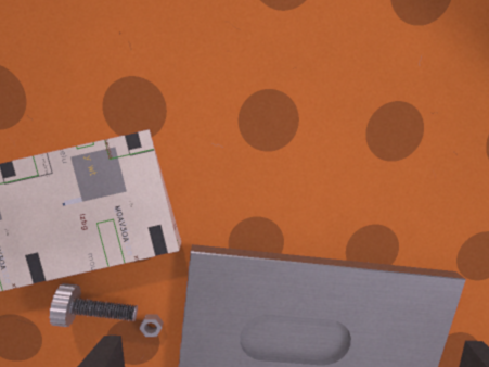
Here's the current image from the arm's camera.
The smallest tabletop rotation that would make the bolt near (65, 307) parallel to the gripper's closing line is 10 degrees.
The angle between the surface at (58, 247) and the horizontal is 11 degrees.
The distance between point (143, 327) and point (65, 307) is 39mm.
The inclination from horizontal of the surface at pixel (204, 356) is 0 degrees.
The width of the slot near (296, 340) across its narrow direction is 27mm.
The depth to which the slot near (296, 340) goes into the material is 4mm.
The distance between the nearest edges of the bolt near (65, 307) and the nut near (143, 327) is 5mm.
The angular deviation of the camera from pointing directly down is 14 degrees.
